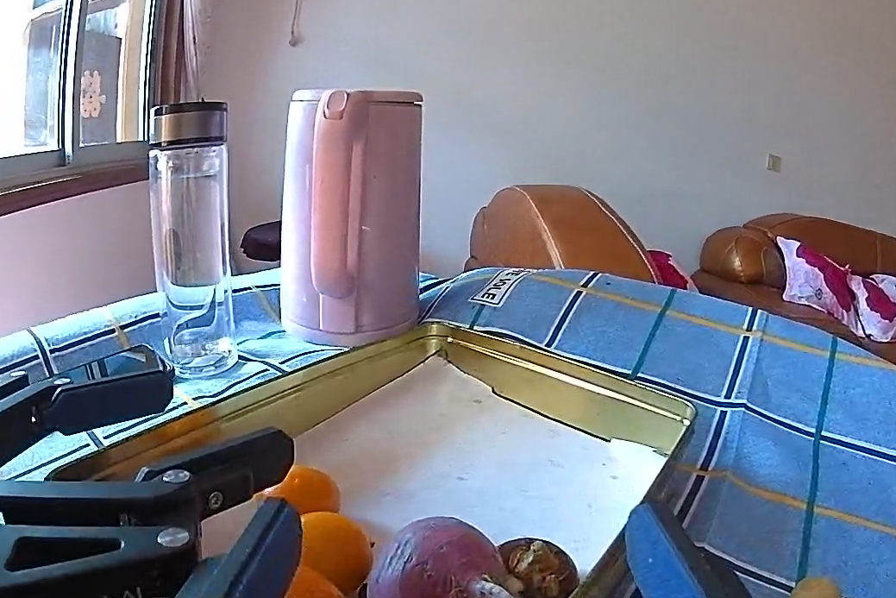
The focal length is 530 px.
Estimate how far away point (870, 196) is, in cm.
241.0
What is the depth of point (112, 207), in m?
1.441
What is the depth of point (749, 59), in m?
2.159
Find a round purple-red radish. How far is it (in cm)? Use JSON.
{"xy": [438, 594], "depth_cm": 15.6}
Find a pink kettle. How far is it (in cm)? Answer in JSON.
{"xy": [352, 169], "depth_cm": 37.3}
